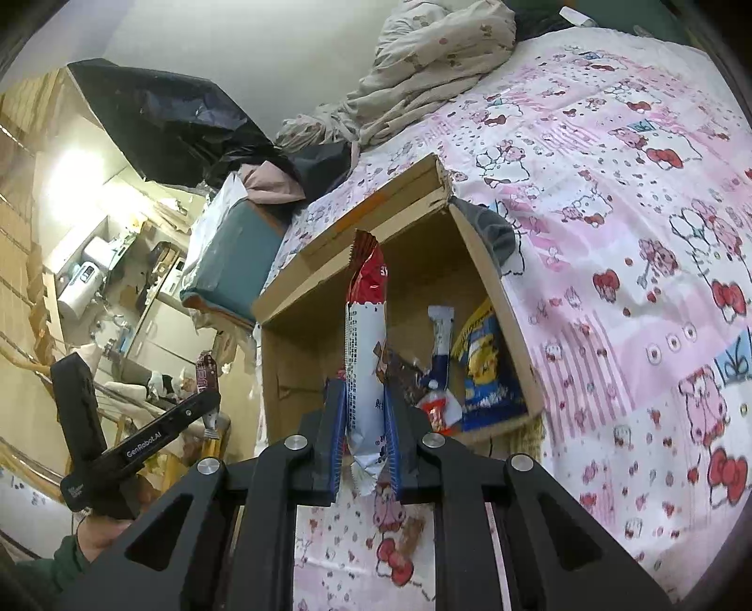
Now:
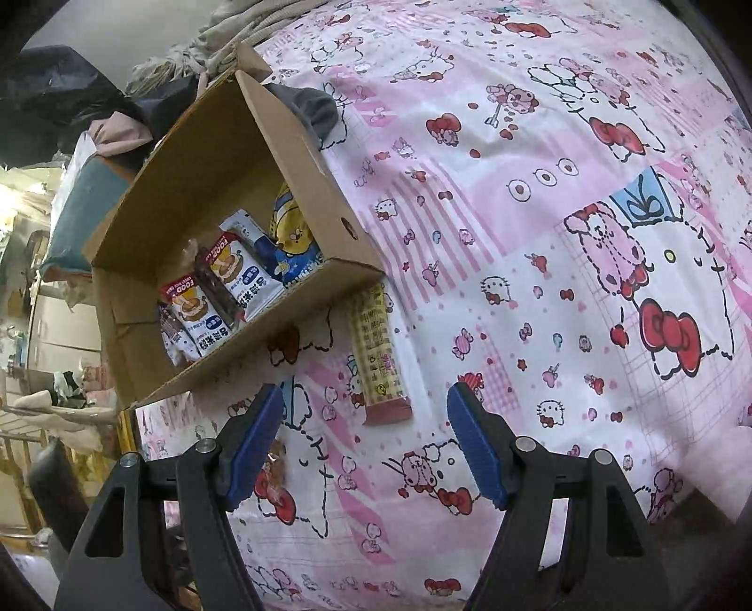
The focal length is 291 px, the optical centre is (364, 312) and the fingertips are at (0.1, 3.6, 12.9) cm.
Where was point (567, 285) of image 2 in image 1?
[669, 435]
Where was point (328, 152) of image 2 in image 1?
[505, 280]
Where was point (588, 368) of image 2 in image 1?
[666, 497]
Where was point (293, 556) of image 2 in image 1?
[390, 610]
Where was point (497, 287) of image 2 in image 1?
[623, 433]
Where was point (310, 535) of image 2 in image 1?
[417, 597]
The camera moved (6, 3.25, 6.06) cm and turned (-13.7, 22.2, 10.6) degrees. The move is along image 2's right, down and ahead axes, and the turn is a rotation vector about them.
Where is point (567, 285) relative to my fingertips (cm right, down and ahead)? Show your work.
Match in image 1: (669, 435)
Lens distortion: too large to triangulate
Depth by eye ≈ 14.2 cm
Right of the camera ≈ 12.2 cm
Down from the camera ≈ -1.6 cm
From the fingertips = (right, down, depth) − fingertips = (12.2, -1.6, 14.2) − (0.1, 3.6, 12.9) = (12.1, -5.2, 1.3) cm
Between the fingers? no
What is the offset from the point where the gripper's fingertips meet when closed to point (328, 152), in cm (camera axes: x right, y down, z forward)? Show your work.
Match in image 1: (505, 280)
Lens distortion: too large to triangulate
Depth by eye ≈ 26.1 cm
Right of the camera ≈ -3.7 cm
Down from the camera ≈ -16.3 cm
From the fingertips = (right, down, depth) − fingertips = (-3.7, -16.3, 26.1) − (0.1, 3.6, 12.9) = (-3.8, -19.9, 13.2) cm
Between the fingers? no
